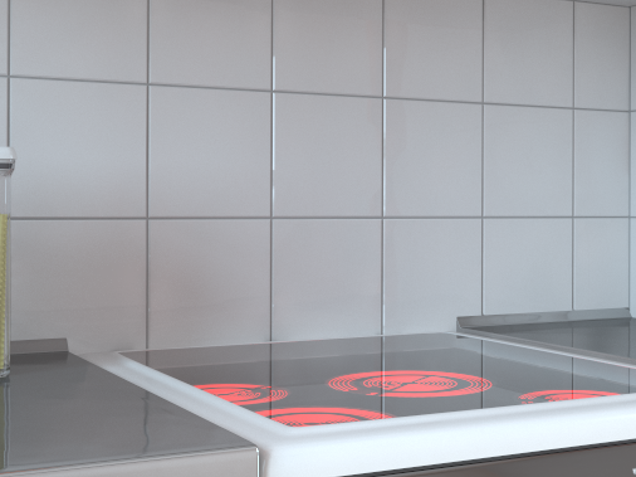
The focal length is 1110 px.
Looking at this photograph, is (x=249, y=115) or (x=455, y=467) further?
(x=249, y=115)

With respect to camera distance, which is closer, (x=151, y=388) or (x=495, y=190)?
(x=151, y=388)

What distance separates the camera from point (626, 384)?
1217 mm

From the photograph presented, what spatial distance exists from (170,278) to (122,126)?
222 millimetres

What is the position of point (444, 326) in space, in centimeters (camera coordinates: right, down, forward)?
(20, 14, 178)

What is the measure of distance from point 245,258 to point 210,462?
75 cm

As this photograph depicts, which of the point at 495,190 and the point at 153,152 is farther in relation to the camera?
the point at 495,190

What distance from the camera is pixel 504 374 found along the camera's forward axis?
130 centimetres

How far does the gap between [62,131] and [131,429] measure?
638 mm

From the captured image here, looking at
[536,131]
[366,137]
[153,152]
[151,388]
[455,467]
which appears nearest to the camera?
[455,467]

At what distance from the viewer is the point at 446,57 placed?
5.81ft

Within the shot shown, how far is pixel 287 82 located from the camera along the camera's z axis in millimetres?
1652

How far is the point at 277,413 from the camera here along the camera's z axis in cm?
106

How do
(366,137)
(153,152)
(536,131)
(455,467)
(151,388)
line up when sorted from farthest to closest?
1. (536,131)
2. (366,137)
3. (153,152)
4. (151,388)
5. (455,467)

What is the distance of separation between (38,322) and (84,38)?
1.27 feet

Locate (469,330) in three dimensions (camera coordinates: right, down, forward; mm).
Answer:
(240, 145, 1758)

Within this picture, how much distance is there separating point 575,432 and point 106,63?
32.8 inches

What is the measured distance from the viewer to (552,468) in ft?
3.43

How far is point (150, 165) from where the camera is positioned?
5.14ft

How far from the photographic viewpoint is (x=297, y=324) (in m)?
1.67

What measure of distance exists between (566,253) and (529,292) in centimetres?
10

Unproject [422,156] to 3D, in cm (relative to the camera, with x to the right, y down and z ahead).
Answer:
(17, -13, 176)

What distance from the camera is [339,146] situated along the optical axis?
169cm
